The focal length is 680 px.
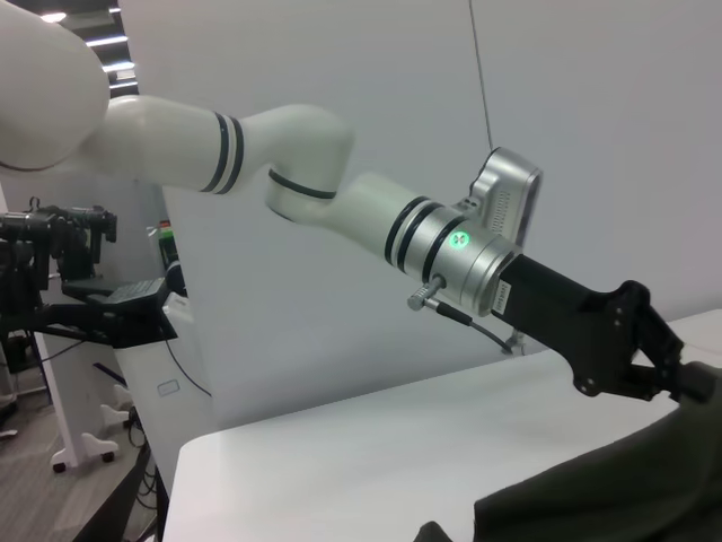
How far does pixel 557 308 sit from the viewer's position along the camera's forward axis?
462mm

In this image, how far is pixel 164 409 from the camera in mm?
1653

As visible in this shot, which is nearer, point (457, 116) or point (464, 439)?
point (464, 439)

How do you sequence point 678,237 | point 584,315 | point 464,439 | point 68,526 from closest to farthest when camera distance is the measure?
point 584,315 < point 464,439 < point 678,237 < point 68,526

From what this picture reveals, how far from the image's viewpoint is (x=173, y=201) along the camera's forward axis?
772 millimetres

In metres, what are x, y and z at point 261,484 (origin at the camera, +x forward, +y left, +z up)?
(0.632, 0.098, -0.195)

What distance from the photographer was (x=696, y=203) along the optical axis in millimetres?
895

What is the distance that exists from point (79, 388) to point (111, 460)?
37.7 centimetres

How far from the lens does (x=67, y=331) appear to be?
152.1cm

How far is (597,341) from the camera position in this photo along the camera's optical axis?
0.45m

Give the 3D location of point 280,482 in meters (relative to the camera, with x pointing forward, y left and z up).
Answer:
(0.628, 0.080, -0.191)

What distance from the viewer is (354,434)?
0.71 m

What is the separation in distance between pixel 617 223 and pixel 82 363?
2.95 meters

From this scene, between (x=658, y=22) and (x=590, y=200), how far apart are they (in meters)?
0.23

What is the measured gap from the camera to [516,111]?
829 millimetres

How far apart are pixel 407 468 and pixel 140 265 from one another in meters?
4.37

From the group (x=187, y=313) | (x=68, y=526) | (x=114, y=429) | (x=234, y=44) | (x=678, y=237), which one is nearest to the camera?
(x=234, y=44)

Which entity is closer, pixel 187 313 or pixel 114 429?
pixel 187 313

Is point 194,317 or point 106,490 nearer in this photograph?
point 194,317

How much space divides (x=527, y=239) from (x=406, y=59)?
0.27 meters

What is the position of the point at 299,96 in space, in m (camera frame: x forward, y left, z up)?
(0.779, 0.078, 0.201)

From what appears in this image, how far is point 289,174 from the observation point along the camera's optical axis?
54.0 centimetres

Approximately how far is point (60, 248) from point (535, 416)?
118.1cm
